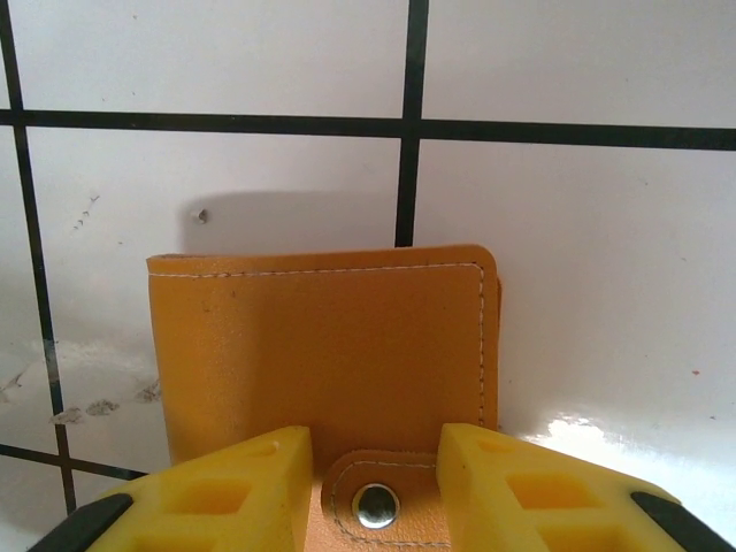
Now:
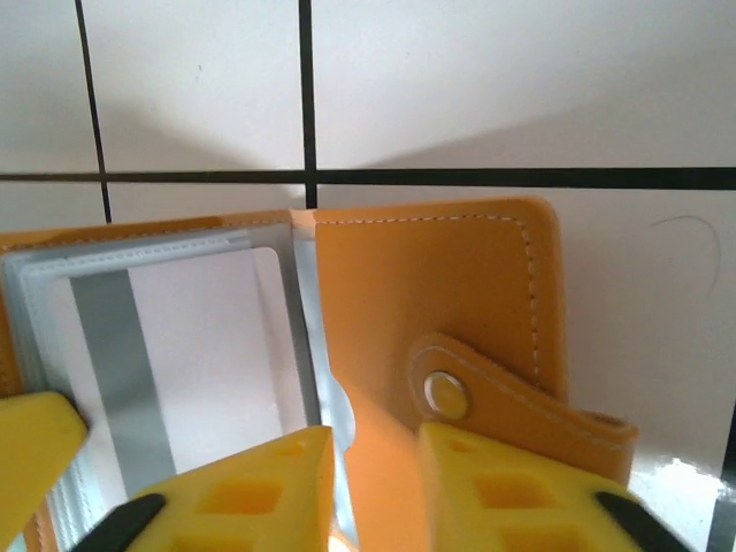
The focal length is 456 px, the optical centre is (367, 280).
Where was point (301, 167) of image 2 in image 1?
[398, 115]
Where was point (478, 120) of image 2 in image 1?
[663, 68]
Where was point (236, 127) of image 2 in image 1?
[291, 54]
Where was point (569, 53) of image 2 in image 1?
out of view
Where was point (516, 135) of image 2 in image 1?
[709, 89]
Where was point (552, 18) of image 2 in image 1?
out of view
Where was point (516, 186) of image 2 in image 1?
[699, 149]
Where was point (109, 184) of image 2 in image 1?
[33, 128]
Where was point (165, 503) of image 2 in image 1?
on the gripper
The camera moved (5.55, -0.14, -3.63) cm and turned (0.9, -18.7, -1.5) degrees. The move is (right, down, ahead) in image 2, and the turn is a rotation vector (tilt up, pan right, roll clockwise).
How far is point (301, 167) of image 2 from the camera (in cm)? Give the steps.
In image 1: (398, 115)
Lens distortion: small
With the camera's turn undone = (398, 115) rotated by (-0.9, 18.7, 1.5) degrees = (561, 113)
Disparity in x = 561 - 301 = 260 px
Pixels from centre = 561 - 367 = 194 px
Depth = (focal length * move right - pixels from centre * move ahead) / disparity = (456 * 5.55 - 194 * (-3.63)) / 260 = (2530.8 - (-704.22)) / 260 = 3235.02 / 260 = 12.4 cm
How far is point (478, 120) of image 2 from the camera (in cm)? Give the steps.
In image 1: (663, 68)
Lens distortion: small
With the camera's turn undone = (663, 68) rotated by (-0.9, 18.7, 1.5) degrees = (948, 16)
Disparity in x = 948 - 478 = 470 px
Pixels from centre = 948 - 367 = 581 px
Depth = (focal length * move right - pixels from centre * move ahead) / disparity = (456 * 5.55 - 581 * (-3.63)) / 470 = (2530.8 - (-2109.03)) / 470 = 4639.83 / 470 = 9.9 cm
